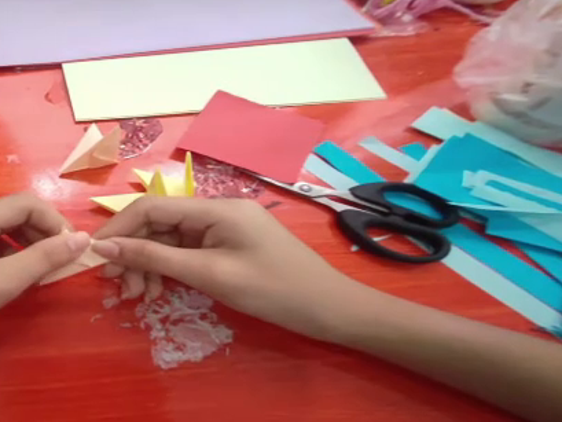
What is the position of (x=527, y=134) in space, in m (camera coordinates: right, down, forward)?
(0.128, -0.059, 0.376)

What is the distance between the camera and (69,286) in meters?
0.203

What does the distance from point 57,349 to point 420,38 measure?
1.312 ft

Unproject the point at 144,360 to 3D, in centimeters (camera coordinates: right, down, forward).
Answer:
(-5.5, 9.2, 20.0)

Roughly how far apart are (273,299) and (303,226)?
0.100 metres

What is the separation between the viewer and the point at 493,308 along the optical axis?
0.966 ft

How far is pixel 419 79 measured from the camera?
1.313ft

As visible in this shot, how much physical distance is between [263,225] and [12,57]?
0.800 feet

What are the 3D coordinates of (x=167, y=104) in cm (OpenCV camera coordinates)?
(-6.7, -9.5, 30.1)

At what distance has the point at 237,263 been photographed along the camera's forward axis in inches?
7.48

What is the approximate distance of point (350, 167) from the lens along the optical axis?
32.2 centimetres

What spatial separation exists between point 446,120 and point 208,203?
227 millimetres

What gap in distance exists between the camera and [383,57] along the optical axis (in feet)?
1.325

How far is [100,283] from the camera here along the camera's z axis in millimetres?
210

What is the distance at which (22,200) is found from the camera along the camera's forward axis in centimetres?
16.1

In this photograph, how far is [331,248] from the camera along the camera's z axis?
0.926 ft
